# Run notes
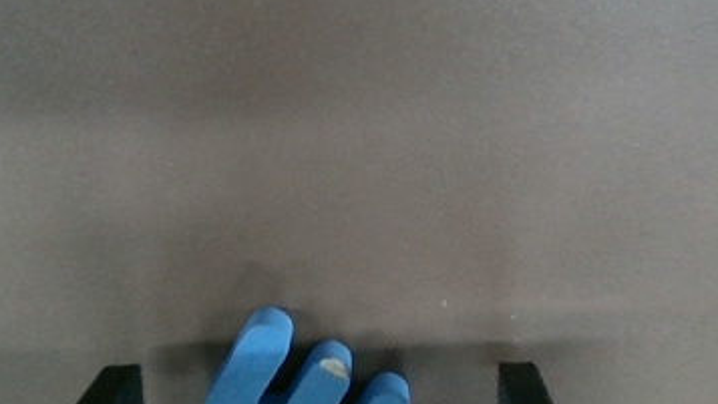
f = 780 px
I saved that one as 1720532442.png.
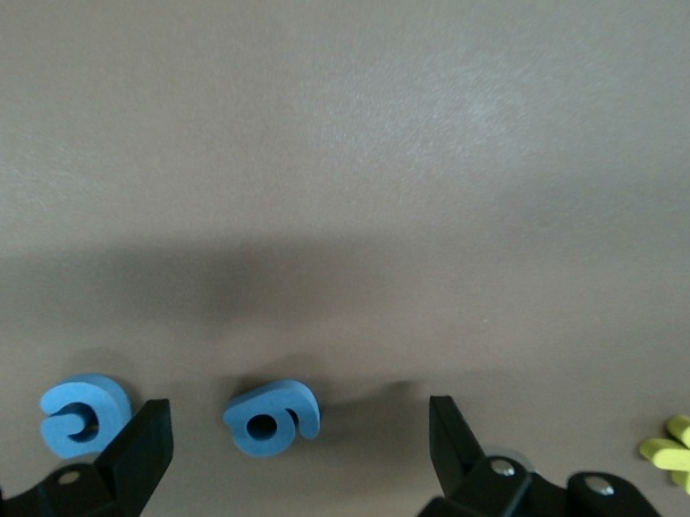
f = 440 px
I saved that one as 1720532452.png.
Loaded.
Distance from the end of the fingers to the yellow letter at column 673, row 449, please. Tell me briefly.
13.6cm in a straight line.
